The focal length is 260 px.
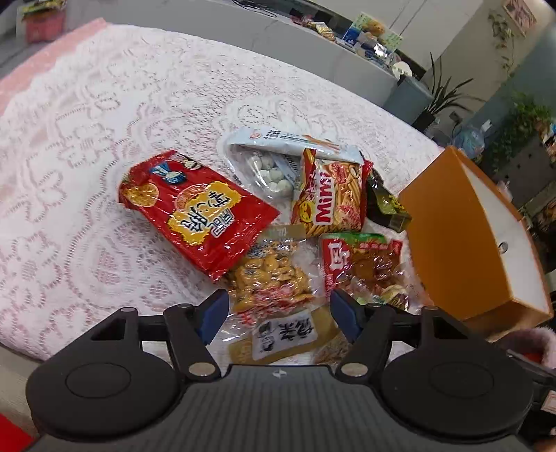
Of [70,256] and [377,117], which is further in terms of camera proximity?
[377,117]

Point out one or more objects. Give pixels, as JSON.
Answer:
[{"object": "clear peanut pack", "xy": [270, 277]}]

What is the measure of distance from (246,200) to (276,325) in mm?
101

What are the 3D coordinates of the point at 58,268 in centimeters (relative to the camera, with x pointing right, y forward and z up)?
(-16.6, 14.2, -2.6)

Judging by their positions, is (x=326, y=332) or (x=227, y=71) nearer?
(x=326, y=332)

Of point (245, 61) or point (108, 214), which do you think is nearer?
point (108, 214)

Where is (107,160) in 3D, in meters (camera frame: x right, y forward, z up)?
(-0.165, 0.203, 0.070)

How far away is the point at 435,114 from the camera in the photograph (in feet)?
5.74

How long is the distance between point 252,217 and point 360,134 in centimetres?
31.8

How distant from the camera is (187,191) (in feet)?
0.62

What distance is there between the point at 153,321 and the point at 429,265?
0.29 meters

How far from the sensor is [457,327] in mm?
72

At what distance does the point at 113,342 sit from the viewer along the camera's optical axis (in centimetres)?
6.2

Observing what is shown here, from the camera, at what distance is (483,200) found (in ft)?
1.12

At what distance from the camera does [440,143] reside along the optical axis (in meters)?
2.04

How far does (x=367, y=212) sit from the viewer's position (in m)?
0.29

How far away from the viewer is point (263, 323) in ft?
0.59

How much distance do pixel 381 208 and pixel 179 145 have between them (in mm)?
213
